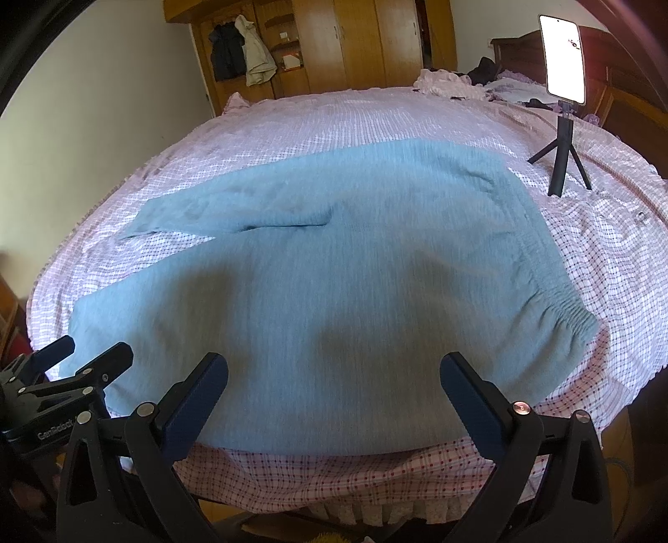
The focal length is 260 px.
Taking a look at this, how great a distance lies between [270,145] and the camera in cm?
50.8

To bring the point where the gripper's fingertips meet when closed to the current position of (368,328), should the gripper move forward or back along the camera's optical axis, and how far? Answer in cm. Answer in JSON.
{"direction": "forward", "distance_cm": 6.3}

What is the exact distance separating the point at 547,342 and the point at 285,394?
0.207 metres

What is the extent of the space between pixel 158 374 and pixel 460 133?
25.35 inches

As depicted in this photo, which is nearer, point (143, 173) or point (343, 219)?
point (343, 219)

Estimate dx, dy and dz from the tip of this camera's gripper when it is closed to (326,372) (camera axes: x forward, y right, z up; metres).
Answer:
(0.049, -0.006, -0.031)

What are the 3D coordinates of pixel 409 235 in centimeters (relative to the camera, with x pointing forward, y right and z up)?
(23.0, 7.1, 4.1)

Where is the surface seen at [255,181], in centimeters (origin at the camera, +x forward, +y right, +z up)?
(37.7, -12.4, 15.8)

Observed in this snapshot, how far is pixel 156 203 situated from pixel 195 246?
297 mm

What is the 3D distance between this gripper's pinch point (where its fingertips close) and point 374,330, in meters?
0.068

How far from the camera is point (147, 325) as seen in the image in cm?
22.0

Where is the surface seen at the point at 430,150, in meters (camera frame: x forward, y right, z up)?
(0.357, 0.158, 0.210)

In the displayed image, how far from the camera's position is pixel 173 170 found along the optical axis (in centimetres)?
55.6

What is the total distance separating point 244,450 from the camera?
0.488ft

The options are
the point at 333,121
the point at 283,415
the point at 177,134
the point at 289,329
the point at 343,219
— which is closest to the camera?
the point at 283,415

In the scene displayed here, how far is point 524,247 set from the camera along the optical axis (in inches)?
7.79

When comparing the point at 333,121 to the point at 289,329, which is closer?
the point at 289,329

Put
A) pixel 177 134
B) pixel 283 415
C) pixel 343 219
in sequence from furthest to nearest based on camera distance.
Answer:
pixel 177 134, pixel 343 219, pixel 283 415

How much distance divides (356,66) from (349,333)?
2832mm

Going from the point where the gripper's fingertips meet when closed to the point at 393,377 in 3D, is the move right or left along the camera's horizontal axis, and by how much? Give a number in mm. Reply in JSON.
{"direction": "right", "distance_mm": 42}

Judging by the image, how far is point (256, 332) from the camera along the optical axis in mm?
200

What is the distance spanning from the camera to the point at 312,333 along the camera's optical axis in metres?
0.196

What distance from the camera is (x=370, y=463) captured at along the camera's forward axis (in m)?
0.141

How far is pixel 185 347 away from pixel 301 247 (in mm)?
145

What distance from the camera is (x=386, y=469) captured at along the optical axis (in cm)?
13.3

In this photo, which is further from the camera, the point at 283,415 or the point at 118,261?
the point at 118,261

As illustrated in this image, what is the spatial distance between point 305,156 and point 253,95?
3.167 meters
